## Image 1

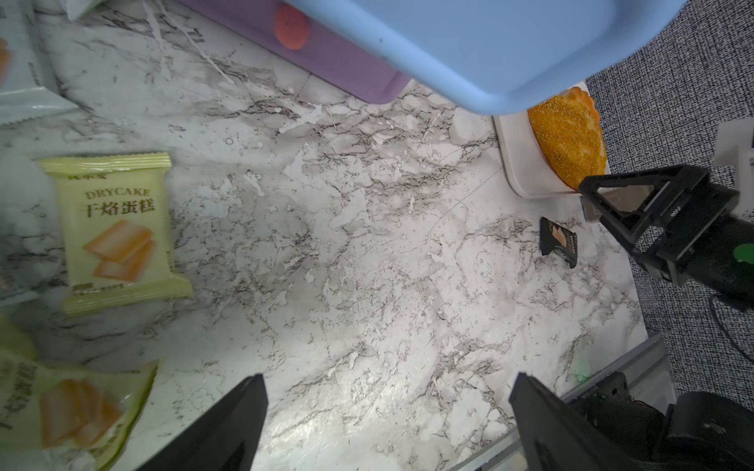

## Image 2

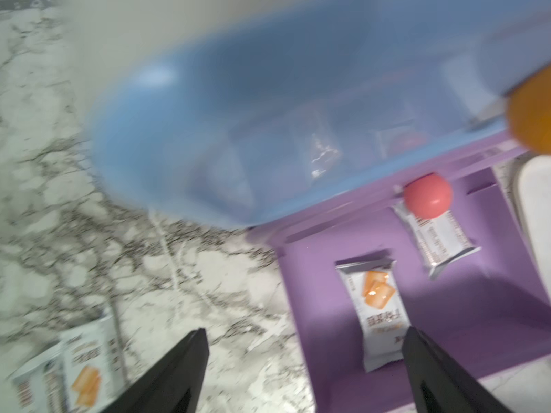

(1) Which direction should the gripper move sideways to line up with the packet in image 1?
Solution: left
